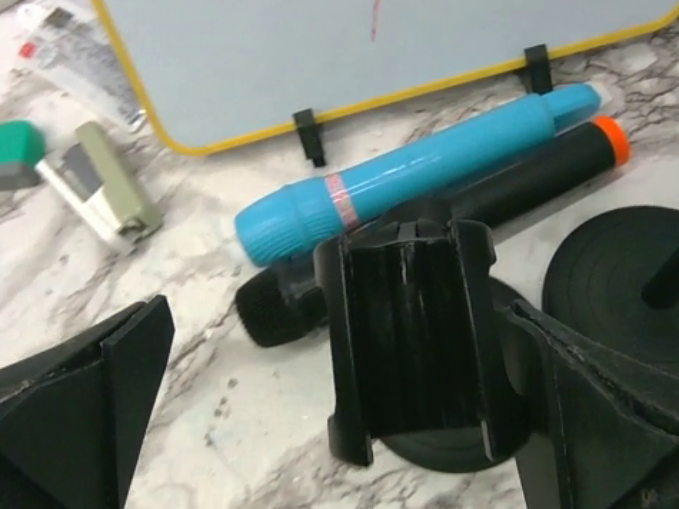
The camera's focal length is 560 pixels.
Give me the depth of the spot at 102,412. (Unit: centimetres) 11.3
Kindly provide the distance between the spot at 102,412 and the spot at 561,238. (Unit: centimetres) 28.4
Which has the lower depth value, the spot at 613,205 or the spot at 429,293? spot at 429,293
Find the distance between the spot at 561,238 and the camera. (Unit: centimetres) 33.0
